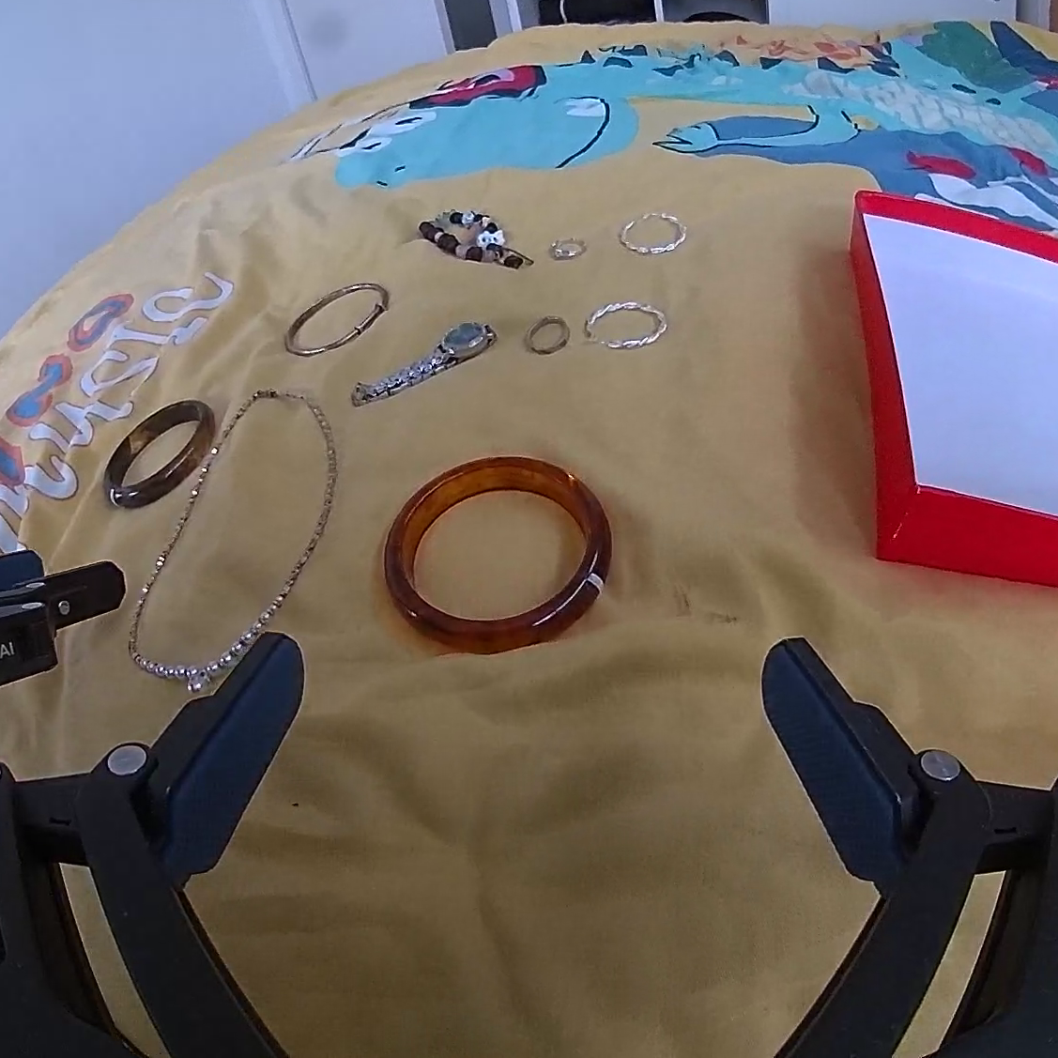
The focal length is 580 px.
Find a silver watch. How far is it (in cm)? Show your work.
Location: (465, 339)
Opposite edges: (351, 398), (492, 328)
Size in pixels = sqrt((492 - 351)**2 + (398 - 328)**2) = 157 px
Physical size ~ 7.8 cm
Depth = focal length * physical size / size in pixels = 580 * 7.8 / 157 = 28.8 cm
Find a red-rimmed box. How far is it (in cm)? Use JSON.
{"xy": [991, 360], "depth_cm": 20.8}
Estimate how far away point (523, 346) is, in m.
0.27
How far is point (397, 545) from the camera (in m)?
0.19
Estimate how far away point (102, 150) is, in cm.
117.1
